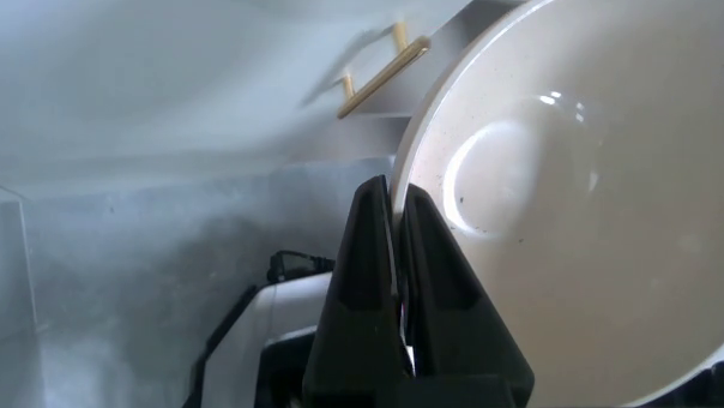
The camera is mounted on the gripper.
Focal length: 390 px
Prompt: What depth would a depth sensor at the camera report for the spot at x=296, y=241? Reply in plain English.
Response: It's about 87.9 cm away.

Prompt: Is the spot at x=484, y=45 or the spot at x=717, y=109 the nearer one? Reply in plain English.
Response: The spot at x=484, y=45, it seems.

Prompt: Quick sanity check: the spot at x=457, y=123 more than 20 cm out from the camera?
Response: no

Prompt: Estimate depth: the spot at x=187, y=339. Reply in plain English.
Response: About 75.7 cm.

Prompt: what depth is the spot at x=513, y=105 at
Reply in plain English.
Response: It's roughly 15.0 cm from the lens.

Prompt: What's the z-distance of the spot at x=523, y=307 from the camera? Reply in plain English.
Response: Depth: 16.1 cm.

